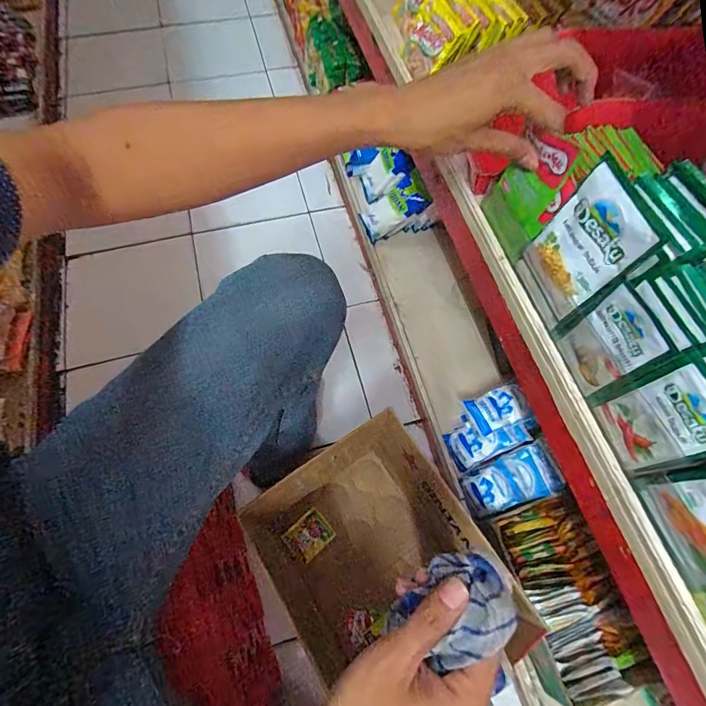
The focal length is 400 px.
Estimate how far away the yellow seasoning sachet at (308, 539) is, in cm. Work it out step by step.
Edge pixels: (290, 554), (325, 520)
Real size ≈ 9.2 cm
Apparent size = sqrt((325 - 290)^2 + (554 - 520)^2) = 49 px
Depth = focal length * real size / apparent size = 400 * 9.2 / 49 = 75.1 cm
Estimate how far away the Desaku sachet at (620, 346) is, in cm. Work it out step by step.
Edge pixels: (565, 361), (650, 314)
Real size ≈ 7.7 cm
Apparent size = sqrt((650 - 565)^2 + (361 - 314)^2) = 97 px
Depth = focal length * real size / apparent size = 400 * 7.7 / 97 = 31.8 cm
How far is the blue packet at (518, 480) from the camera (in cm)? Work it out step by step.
Edge pixels: (466, 500), (555, 465)
Real size ≈ 16.2 cm
Apparent size = sqrt((555 - 466)^2 + (500 - 465)^2) = 96 px
Depth = focal length * real size / apparent size = 400 * 16.2 / 96 = 67.5 cm
